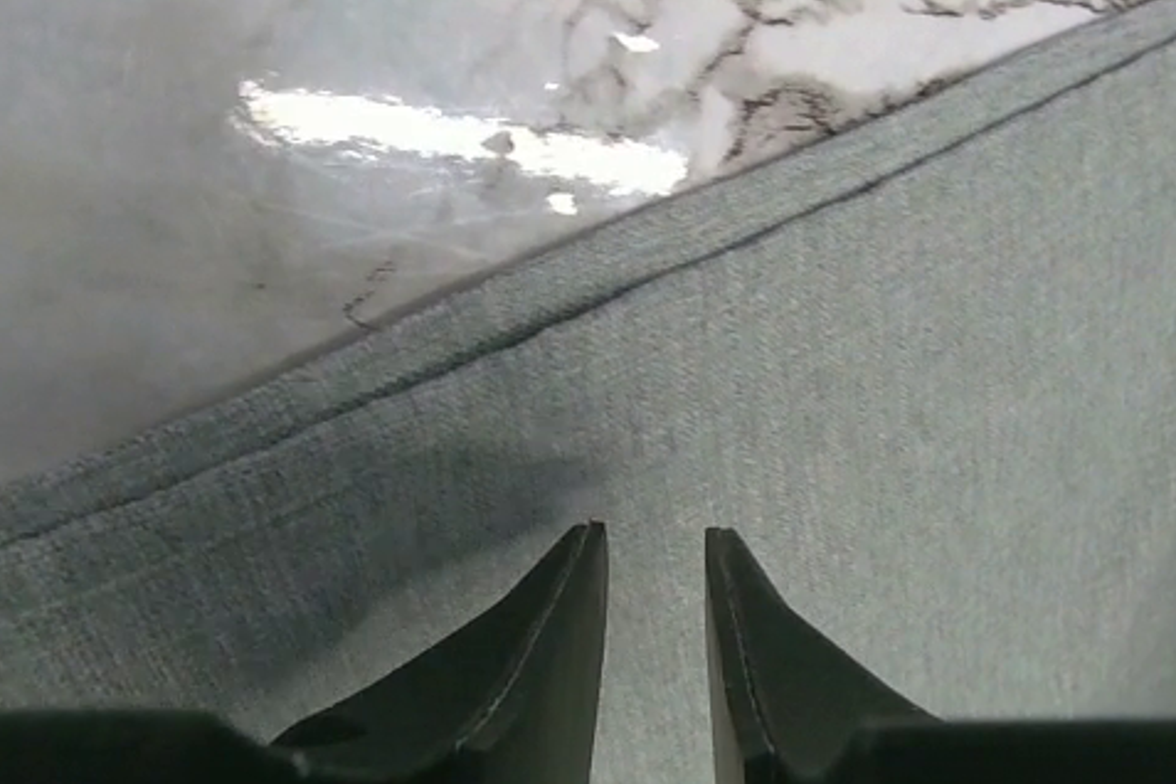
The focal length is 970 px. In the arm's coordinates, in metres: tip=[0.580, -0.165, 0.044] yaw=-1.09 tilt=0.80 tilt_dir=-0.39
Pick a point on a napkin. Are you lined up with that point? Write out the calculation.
Napkin: pixel (935, 363)
Where the gripper would land if lowered straight down: (594, 505)
Gap right in the image ≈ 0.083 m
Gap up in the image ≈ 0.008 m
Image right, in the arm's axes = (cos(yaw), sin(yaw)) = (cos(-1.09), sin(-1.09)) = (0.462, -0.887)
Image up, in the arm's axes = (-sin(yaw), cos(yaw)) = (0.887, 0.462)
Move = gap right × image right + gap up × image up = 0.083 × (0.462, -0.887) + 0.008 × (0.887, 0.462) = (0.045, -0.070) m
Goal = tip + move = (0.580, -0.165) + (0.045, -0.070) = (0.625, -0.235) m
Length of the move = √(0.045² + (-0.070)²) = 0.083 m
Lined up (within 0.02 m)? 0.083 ≥ 0.02, so no
